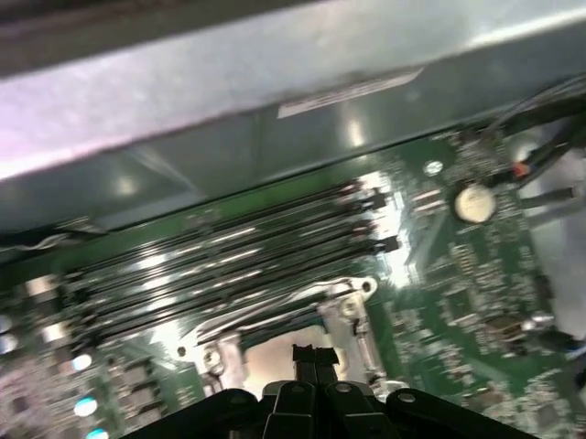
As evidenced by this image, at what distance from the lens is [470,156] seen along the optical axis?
19.1cm

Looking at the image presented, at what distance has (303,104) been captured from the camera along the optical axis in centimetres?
7.3

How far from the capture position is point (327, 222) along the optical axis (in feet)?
0.590

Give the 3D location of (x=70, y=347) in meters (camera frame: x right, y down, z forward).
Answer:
(-0.094, 0.052, 0.151)

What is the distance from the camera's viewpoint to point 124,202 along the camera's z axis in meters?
0.142

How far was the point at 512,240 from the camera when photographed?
0.194 metres

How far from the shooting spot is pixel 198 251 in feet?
0.569

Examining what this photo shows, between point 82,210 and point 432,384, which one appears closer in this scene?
point 82,210

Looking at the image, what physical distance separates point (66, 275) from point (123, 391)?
61 mm

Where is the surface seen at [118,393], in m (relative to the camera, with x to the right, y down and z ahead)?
(-0.082, 0.080, 0.169)

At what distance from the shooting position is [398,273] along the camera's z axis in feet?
0.612

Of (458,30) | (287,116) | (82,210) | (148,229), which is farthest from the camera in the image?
(148,229)

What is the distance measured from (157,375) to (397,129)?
158mm

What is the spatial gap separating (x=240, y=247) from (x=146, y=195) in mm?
52

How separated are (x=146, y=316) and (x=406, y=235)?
0.135 m

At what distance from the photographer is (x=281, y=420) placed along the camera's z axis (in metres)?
0.089

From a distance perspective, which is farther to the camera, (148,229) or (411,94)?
(148,229)

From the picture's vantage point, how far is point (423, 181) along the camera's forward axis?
0.617 ft

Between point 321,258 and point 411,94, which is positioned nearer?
point 411,94

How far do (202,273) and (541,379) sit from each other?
0.191 meters

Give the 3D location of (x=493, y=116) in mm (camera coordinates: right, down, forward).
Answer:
(104, -56, 186)

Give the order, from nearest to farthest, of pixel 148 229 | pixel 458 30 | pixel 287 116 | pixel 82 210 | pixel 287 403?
pixel 458 30 → pixel 287 116 → pixel 287 403 → pixel 82 210 → pixel 148 229
